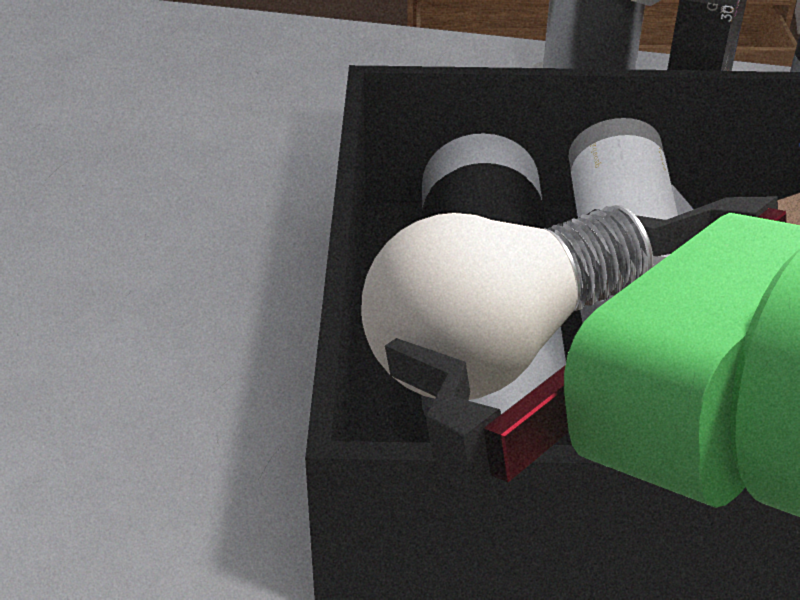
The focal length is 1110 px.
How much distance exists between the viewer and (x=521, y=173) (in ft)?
2.584

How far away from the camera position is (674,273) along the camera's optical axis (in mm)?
264

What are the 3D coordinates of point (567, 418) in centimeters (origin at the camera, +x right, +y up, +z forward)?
(3.8, -2.7, 25.6)

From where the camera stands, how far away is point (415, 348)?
283mm

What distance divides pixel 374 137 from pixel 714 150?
0.265 m

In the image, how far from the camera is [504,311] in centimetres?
28.6

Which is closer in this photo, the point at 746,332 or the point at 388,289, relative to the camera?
the point at 746,332

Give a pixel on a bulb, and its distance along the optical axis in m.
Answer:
(496, 286), 0.286 m

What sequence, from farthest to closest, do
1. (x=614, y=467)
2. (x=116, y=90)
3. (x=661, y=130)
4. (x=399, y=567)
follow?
(x=116, y=90) > (x=661, y=130) > (x=399, y=567) > (x=614, y=467)

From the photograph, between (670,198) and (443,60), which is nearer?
(670,198)

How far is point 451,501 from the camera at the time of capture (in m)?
0.548

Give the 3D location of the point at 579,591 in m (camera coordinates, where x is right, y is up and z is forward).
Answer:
(0.095, -0.155, 0.592)

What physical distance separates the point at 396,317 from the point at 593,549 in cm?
32.2

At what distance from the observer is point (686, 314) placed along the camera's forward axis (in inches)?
9.69

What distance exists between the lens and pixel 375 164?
2.893 ft

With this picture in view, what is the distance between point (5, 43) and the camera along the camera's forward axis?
1127mm

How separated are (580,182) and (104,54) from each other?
60.3 centimetres

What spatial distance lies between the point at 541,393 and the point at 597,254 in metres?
0.073
